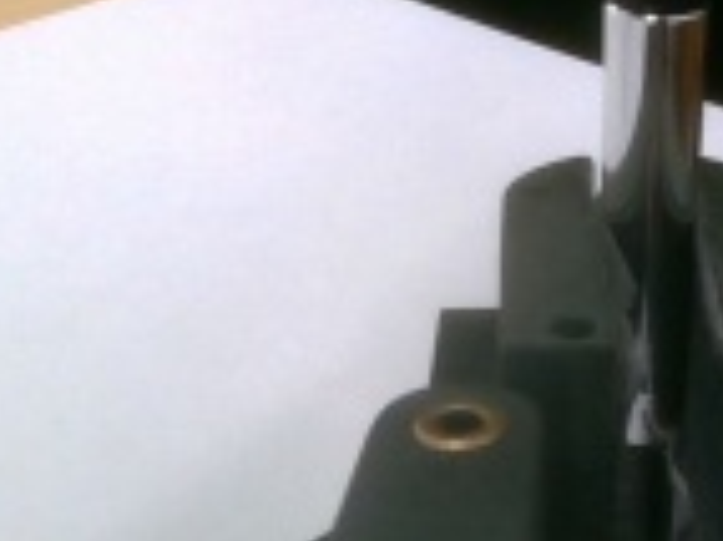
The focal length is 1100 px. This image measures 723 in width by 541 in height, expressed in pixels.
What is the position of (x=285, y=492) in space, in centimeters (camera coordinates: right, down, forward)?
(-1.8, 5.6, 29.0)

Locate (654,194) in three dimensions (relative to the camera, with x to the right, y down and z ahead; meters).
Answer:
(0.024, -0.006, 0.087)

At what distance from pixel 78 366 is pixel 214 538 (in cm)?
7.4

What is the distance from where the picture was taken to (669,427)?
92mm

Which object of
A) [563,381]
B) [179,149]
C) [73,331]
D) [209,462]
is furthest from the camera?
[179,149]

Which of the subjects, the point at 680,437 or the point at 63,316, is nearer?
the point at 680,437

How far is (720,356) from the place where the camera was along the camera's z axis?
0.076 m

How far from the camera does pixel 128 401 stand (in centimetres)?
31.4

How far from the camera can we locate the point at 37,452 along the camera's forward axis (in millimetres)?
297

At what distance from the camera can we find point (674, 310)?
8.9 cm

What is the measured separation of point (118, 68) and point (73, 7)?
0.118m

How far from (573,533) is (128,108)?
15.71 inches

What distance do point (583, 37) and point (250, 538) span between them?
89.6 cm

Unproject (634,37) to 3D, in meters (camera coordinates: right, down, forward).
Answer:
(0.022, -0.019, 0.085)

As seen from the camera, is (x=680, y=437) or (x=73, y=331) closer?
(x=680, y=437)

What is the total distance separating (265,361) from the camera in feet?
1.088

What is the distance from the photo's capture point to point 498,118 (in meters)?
0.473

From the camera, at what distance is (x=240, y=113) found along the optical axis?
457 millimetres

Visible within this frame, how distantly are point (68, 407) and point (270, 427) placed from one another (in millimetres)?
53

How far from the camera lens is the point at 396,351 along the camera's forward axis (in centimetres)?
34.0

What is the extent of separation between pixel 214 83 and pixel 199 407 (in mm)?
202

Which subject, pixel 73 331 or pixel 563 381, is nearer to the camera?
pixel 563 381

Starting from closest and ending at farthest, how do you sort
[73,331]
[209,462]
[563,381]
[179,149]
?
[563,381] < [209,462] < [73,331] < [179,149]
